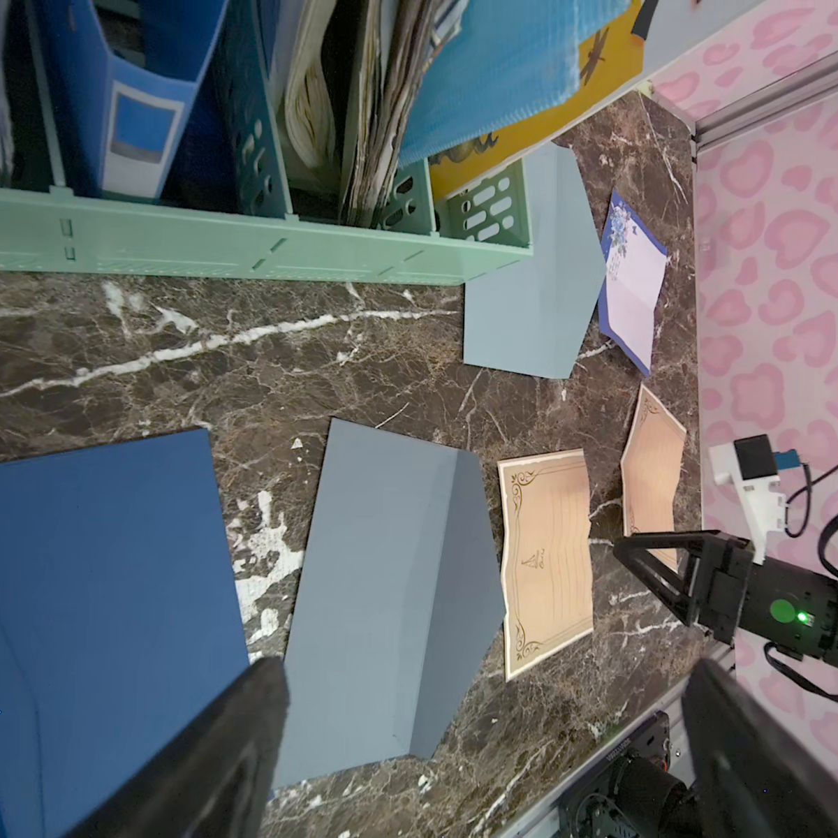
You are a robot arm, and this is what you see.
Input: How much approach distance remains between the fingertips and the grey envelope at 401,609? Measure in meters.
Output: 0.191 meters
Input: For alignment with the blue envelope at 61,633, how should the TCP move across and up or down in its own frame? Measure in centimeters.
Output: left 20.9 centimeters, down 10.4 centimeters
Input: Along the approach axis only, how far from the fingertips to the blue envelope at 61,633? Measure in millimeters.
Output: 99 millimeters
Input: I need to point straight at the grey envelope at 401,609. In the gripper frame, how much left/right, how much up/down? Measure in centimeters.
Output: left 6.3 centimeters, down 19.1 centimeters
